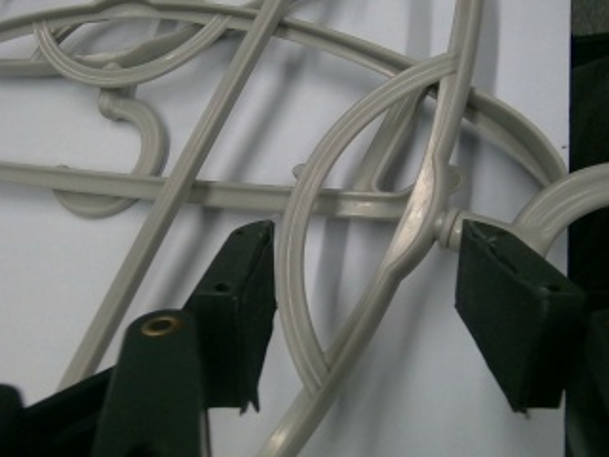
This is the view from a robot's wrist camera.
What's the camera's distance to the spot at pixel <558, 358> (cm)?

6.9

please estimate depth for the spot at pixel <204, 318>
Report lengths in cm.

7.2

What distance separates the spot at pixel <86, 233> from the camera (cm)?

20.5

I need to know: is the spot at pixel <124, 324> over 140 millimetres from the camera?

Yes

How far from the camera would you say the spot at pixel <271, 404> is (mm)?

153

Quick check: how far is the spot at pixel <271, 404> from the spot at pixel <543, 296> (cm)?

11.4

